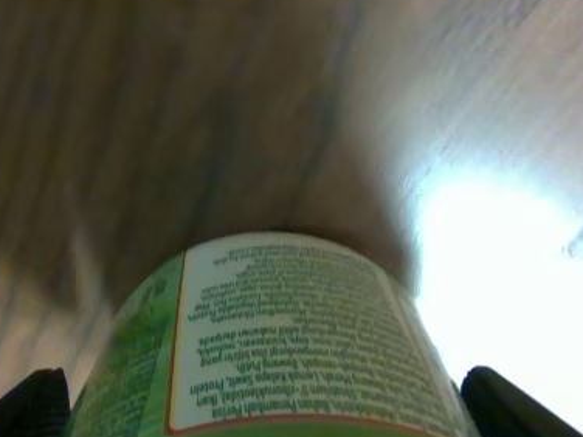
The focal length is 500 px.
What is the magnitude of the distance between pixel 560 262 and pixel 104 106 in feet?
0.319

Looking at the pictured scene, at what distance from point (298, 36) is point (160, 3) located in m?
0.024

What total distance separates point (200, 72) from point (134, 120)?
15mm

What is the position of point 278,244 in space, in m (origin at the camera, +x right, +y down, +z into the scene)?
(-0.003, 0.005, 0.094)

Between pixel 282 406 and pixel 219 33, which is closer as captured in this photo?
pixel 282 406

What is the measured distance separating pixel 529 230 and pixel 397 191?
0.029 metres

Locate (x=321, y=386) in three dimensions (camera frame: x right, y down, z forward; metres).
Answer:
(0.004, 0.022, 0.065)

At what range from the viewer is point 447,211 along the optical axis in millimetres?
102

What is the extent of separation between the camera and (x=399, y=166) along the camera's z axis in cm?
9.8

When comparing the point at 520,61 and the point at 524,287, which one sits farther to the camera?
the point at 524,287

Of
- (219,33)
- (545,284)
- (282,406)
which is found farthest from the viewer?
(545,284)

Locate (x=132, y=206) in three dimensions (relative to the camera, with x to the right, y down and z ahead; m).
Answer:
(-0.032, -0.002, 0.099)

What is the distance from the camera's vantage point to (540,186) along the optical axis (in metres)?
0.101

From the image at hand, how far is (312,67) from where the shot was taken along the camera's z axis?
0.089 meters

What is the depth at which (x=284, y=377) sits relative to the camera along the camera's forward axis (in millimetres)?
66

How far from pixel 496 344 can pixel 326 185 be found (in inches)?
2.24

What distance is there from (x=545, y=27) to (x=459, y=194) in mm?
32

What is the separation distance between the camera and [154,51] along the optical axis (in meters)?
0.087

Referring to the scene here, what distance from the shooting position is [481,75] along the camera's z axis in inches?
3.58

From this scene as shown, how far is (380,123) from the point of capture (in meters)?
0.094

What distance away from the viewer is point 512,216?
0.103m

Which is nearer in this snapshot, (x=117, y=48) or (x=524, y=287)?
(x=117, y=48)

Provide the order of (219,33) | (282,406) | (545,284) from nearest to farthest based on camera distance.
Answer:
(282,406) < (219,33) < (545,284)
